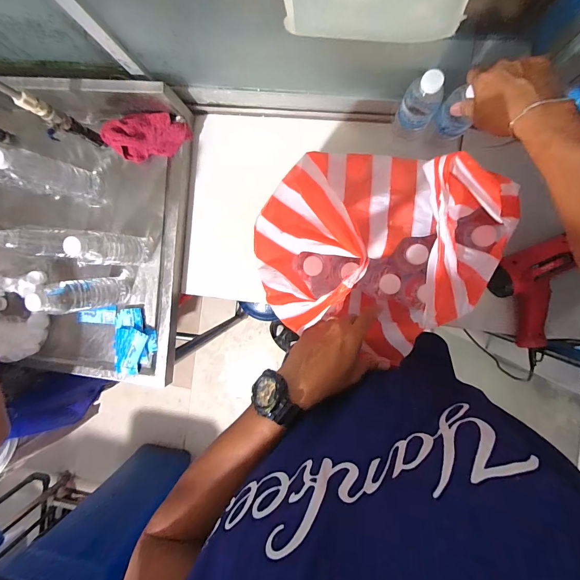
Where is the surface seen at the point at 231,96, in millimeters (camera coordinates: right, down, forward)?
(-122, -404, 645)

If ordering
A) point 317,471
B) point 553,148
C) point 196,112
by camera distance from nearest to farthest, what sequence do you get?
point 317,471 → point 553,148 → point 196,112

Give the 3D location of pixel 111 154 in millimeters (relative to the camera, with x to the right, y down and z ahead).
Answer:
(-403, -307, 703)

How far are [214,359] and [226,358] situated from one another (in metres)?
0.056

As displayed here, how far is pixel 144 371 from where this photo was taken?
2.354 feet

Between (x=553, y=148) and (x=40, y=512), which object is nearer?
(x=553, y=148)

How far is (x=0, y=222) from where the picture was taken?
2.425 ft

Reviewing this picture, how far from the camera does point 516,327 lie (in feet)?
2.138

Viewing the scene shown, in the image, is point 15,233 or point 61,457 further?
point 61,457

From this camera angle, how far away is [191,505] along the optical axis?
35.9 cm

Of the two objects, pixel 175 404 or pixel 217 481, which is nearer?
pixel 217 481

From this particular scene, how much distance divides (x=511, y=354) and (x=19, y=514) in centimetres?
204.2

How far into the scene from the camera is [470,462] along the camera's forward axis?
24.8cm

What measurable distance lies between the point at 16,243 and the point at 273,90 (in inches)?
21.52

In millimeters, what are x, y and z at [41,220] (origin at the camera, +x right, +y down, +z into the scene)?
(-625, -175, 788)

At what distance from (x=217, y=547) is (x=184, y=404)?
56.45 inches

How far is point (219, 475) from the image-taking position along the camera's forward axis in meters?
0.370

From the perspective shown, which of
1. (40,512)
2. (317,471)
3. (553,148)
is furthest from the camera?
(40,512)

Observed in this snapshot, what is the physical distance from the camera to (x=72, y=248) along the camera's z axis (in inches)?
19.74

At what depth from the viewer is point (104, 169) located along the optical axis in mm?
704

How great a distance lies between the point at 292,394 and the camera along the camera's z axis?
37.0 cm

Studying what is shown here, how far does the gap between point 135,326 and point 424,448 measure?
2.059 feet

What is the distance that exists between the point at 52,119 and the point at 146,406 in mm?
1362
